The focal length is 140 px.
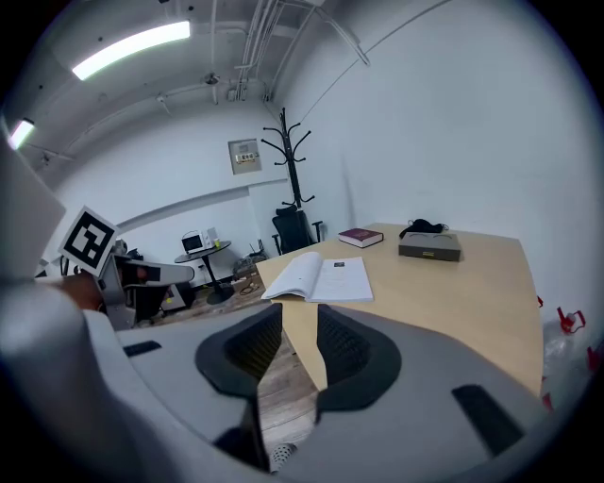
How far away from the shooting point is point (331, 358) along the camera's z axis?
84 millimetres

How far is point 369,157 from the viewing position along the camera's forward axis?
37.68 inches

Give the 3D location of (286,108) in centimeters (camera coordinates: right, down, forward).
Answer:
(-22.7, -198.0, 173.9)

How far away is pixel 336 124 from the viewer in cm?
110.8

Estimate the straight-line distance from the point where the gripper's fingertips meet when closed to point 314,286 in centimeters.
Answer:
34.6

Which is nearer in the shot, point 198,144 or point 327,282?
point 327,282

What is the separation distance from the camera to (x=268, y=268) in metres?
0.672

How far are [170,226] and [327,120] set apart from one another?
2.515 m

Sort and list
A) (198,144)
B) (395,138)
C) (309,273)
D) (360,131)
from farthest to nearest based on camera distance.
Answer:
(198,144)
(360,131)
(395,138)
(309,273)

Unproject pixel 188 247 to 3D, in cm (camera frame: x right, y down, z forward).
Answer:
(-142.4, 13.6, 152.0)

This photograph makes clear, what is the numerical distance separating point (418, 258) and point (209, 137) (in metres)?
2.719

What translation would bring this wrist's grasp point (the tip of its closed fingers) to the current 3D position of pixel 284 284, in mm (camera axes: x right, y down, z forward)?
(-46, 97, 327)

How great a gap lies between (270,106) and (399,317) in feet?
10.028

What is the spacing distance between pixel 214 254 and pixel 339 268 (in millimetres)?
2129

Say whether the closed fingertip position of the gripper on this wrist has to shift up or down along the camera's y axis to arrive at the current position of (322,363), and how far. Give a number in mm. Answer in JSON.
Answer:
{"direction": "down", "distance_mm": 174}

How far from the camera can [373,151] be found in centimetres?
91.0

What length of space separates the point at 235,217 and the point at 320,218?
4.289 ft

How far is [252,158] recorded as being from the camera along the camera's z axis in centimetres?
200.6

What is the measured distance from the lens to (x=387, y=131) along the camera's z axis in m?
0.749

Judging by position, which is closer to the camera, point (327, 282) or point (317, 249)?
point (327, 282)

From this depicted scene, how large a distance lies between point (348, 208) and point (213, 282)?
76.75 inches

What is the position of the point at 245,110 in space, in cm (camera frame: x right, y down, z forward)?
(-91.1, -207.9, 180.1)

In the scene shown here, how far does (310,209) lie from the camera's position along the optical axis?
2.011m

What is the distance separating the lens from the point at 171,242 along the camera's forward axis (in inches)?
68.03

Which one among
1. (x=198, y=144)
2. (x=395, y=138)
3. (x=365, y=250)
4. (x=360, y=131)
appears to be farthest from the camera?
(x=198, y=144)

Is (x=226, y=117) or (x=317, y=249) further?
(x=226, y=117)

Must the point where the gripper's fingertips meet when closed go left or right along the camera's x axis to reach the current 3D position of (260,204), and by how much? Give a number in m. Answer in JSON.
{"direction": "left", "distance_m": 0.632}
